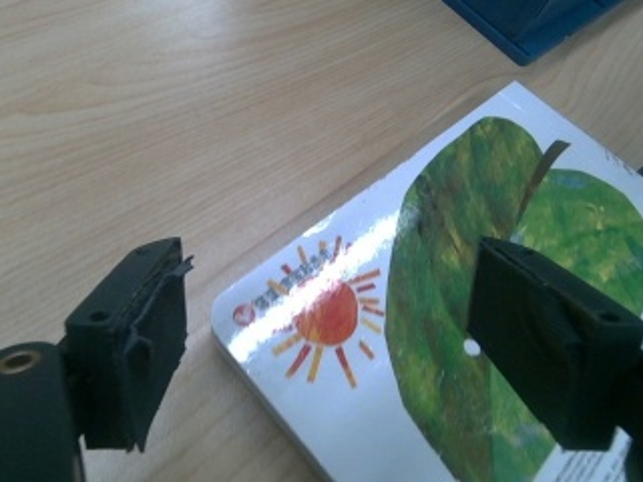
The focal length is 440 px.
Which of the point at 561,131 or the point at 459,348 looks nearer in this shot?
the point at 459,348

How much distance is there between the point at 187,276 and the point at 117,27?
0.128 m

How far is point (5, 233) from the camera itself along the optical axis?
0.141 metres

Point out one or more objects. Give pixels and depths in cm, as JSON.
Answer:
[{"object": "cover", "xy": [418, 300], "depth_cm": 15.1}]

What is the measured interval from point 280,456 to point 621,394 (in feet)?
0.315

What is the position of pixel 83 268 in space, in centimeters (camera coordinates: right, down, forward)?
(-8.2, 0.9, 14.3)

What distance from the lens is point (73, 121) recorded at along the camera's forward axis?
0.166 meters

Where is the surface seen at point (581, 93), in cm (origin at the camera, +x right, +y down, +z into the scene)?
(13.8, -7.9, 24.4)

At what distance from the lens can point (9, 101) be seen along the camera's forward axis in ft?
0.536

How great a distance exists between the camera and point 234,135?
182 mm

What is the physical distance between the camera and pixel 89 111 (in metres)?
0.170

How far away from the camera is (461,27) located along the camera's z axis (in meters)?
0.247

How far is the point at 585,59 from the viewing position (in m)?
0.259

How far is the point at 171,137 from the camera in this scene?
0.570 ft

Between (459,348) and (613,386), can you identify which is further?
(459,348)

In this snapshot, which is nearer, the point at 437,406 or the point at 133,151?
the point at 437,406

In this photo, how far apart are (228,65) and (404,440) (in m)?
0.169

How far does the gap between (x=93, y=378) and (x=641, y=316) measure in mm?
176
